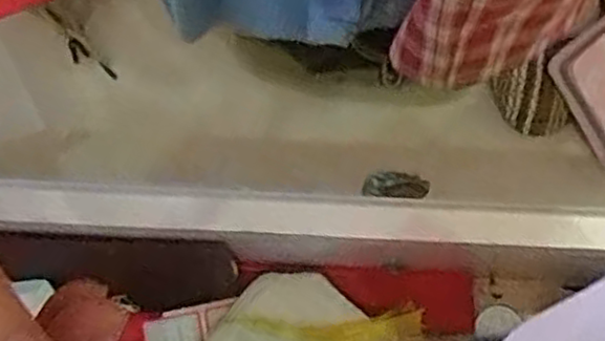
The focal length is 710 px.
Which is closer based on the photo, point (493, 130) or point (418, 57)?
point (418, 57)

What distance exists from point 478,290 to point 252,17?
0.771 feet

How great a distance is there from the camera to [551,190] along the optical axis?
0.546m

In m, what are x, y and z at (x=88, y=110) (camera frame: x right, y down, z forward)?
(-0.168, -0.047, 0.557)

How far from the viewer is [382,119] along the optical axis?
542 mm

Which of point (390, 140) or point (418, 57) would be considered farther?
point (390, 140)

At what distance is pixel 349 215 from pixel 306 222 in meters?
0.016

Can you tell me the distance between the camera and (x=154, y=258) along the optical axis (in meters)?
0.338

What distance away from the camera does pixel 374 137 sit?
541mm

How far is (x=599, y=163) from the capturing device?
54.5cm

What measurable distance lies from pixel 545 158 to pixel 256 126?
8.82 inches

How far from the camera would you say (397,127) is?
0.543 meters

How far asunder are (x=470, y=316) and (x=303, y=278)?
0.086m

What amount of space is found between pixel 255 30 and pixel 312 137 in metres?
0.103

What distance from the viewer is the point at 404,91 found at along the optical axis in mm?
544

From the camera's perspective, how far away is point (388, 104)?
0.543m

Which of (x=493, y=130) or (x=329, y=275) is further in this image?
(x=493, y=130)

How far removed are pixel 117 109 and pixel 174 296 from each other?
0.851ft

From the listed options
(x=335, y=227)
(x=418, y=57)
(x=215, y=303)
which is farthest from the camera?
(x=418, y=57)

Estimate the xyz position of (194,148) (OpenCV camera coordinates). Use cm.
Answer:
(-8.3, -1.8, 54.6)

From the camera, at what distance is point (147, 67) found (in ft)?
1.885

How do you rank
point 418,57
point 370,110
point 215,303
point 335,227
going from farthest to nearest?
point 370,110 > point 418,57 > point 215,303 > point 335,227

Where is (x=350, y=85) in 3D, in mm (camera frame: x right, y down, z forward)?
(37, -66, 544)
